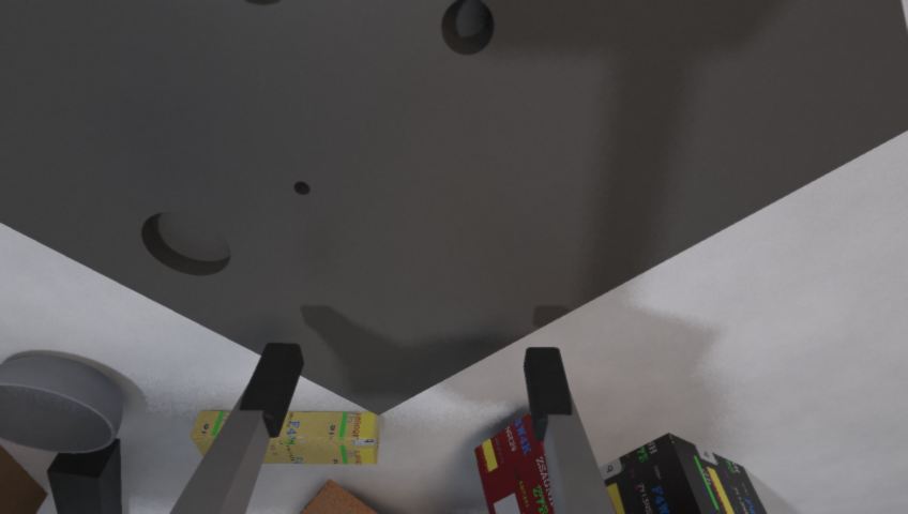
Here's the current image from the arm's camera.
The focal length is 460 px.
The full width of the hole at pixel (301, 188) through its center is 0.004 m.
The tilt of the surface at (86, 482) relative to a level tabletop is 1 deg.
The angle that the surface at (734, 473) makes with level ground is 90 deg.
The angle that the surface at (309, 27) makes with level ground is 0 deg.
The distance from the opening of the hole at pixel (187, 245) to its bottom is 0.007 m.
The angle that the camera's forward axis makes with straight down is 41 deg.
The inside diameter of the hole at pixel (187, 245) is 0.024 m.
